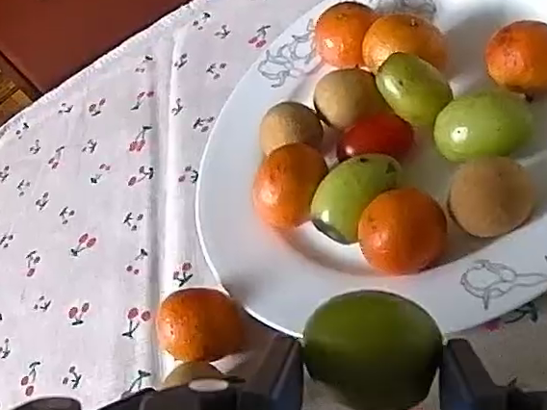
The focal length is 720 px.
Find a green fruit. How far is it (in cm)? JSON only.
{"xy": [373, 350], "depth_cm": 13.4}
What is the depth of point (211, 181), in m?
0.31
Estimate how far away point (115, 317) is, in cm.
30.9
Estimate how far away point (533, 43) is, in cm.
25.2
